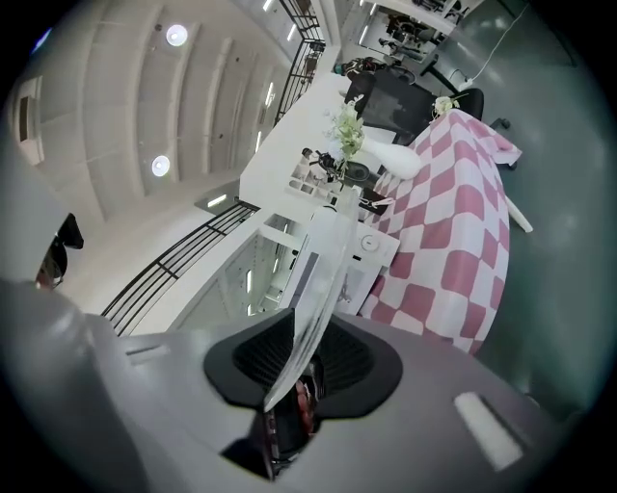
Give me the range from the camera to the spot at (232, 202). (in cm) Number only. 484
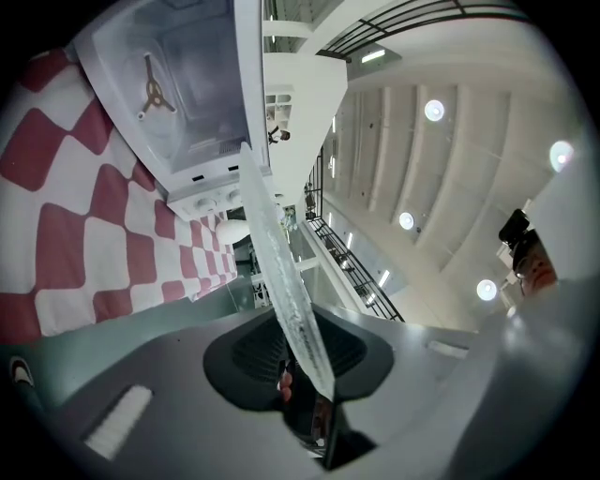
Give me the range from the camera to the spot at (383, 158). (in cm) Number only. 432
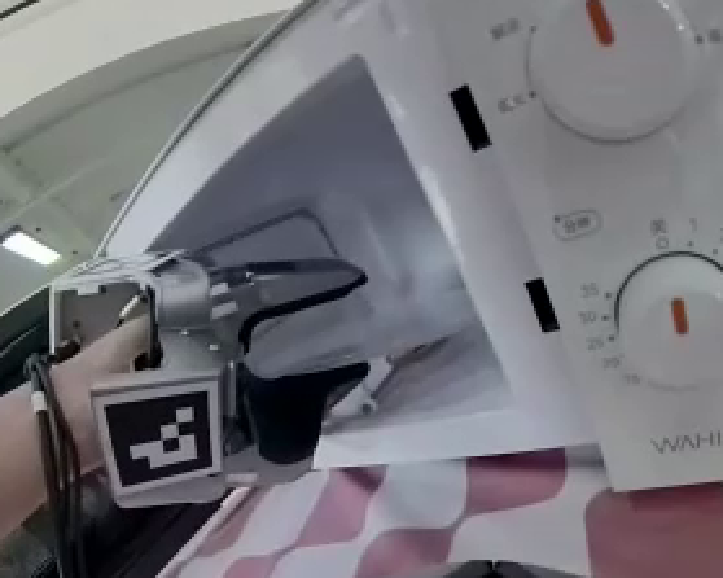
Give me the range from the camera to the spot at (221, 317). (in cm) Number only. 23
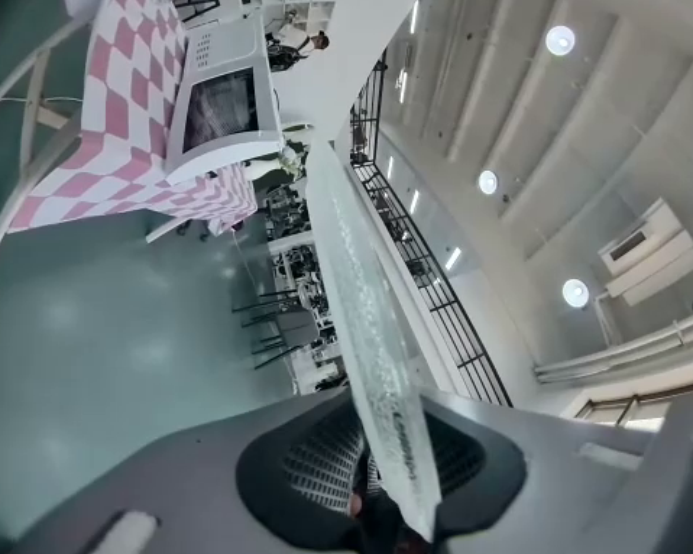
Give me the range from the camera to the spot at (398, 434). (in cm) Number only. 7
